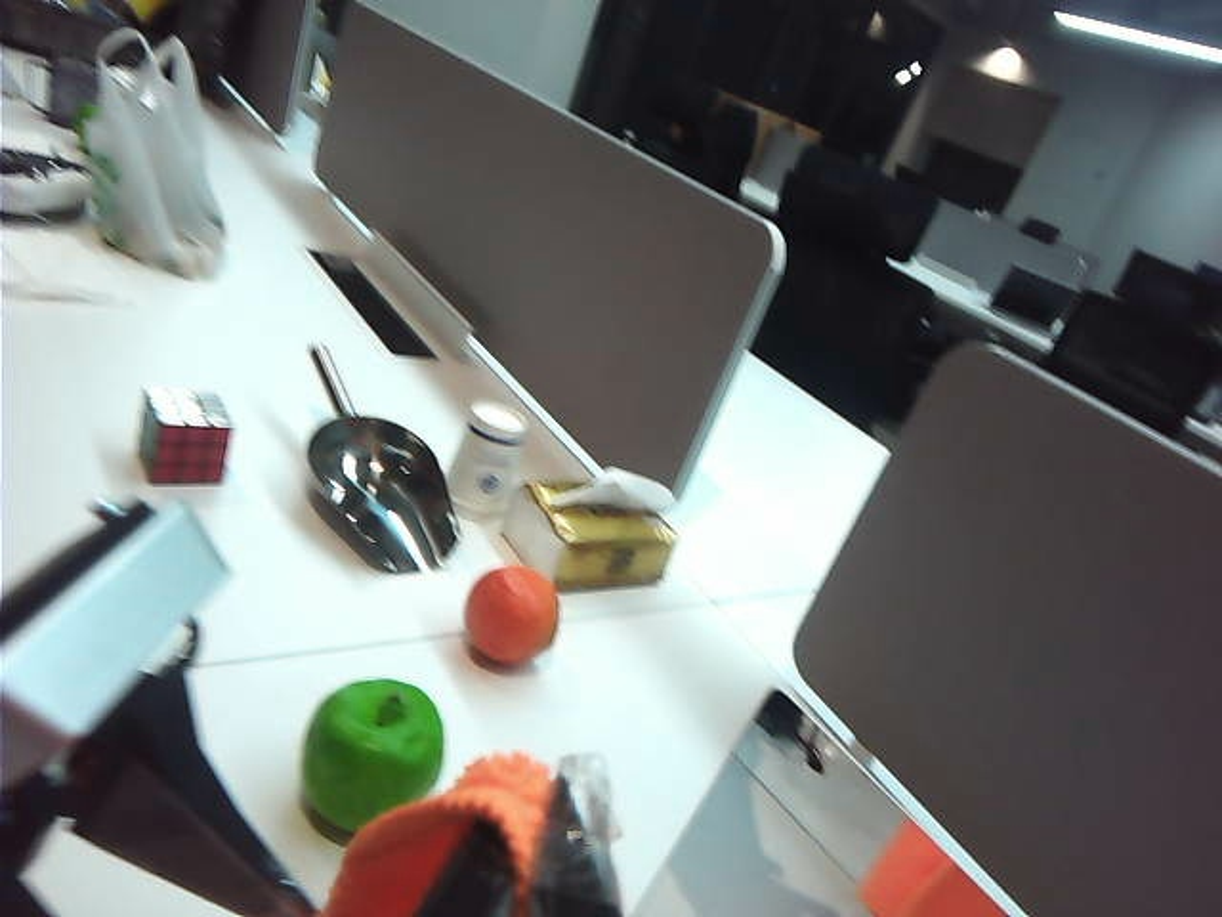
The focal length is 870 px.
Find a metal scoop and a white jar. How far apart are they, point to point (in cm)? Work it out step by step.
Metal scoop: pixel (379, 491), depth ≈ 76.6 cm
White jar: pixel (485, 472), depth ≈ 82.5 cm
Difference across the image ≈ 8.6 cm
Depth difference = 82.5 − 76.6 = 5.9 cm
Distance = √(difference across the image² + depth difference²) = √(8.6² + 5.9²) = 10.4 cm
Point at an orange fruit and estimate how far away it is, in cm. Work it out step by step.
Pixel: (510, 602)
Edges: (511, 566), (511, 663)
Span in the image = 663 − 566 = 97 px
True span ≈ 7.2 cm
Distance = focal length × true span ÷ span in the image = 870 × 7.2 ÷ 97 = 64.6 cm
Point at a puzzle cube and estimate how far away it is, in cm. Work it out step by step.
Pixel: (184, 428)
Edges: (180, 483), (189, 390)
Span in the image = √((189 − 180)² + (483 − 390)²) = 93 px
True span ≈ 7.9 cm
Distance = focal length × true span ÷ span in the image = 870 × 7.9 ÷ 93 = 73.9 cm
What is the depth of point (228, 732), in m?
0.53
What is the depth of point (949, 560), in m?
0.65
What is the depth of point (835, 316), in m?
1.99
